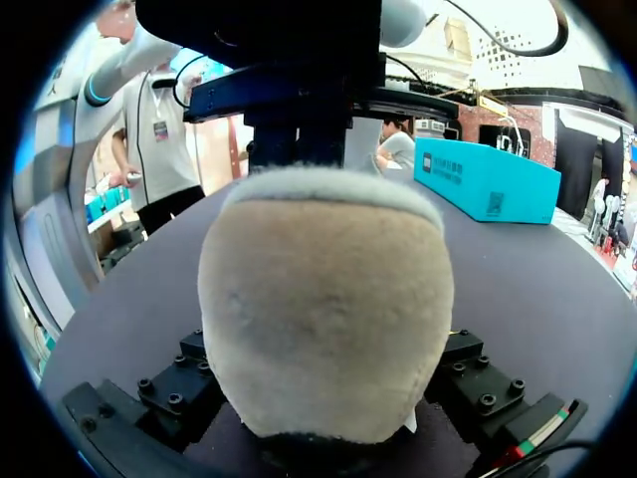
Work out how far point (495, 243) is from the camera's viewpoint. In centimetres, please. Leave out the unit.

24.9

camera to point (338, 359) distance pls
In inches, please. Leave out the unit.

1.7

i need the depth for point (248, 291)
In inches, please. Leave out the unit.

1.8

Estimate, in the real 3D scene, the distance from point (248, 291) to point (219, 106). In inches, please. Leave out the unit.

3.3

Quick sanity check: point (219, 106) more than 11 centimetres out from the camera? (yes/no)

No.

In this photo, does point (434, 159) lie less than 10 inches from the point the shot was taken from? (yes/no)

No.

